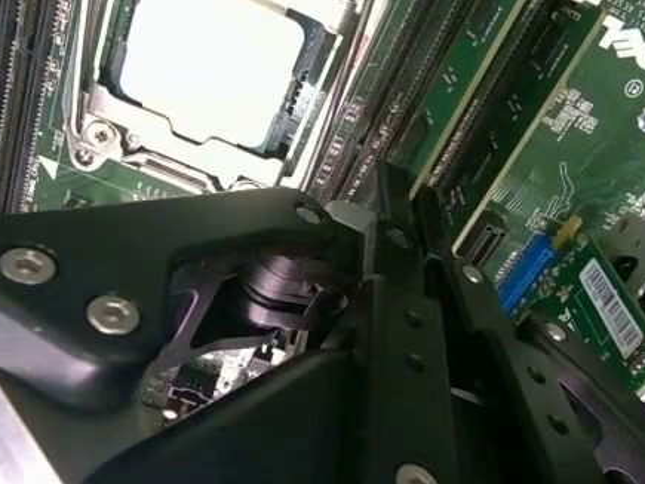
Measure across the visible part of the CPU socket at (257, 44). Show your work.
Physical size ≈ 7.4 cm
Endpoints: (91, 17), (362, 62)
Apparent size = √((362 - 91)² + (62 - 17)²) = 275 px
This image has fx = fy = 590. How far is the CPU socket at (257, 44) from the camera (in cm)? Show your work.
Depth = focal length × physical size / apparent size = 590 × 7.4 / 275 = 15.9 cm
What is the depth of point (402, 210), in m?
0.14
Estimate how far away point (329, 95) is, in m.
0.17
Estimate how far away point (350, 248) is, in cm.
12.4
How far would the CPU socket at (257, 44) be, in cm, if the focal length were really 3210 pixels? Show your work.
Depth = focal length × physical size / apparent size = 3210 × 7.4 / 275 = 86.4 cm
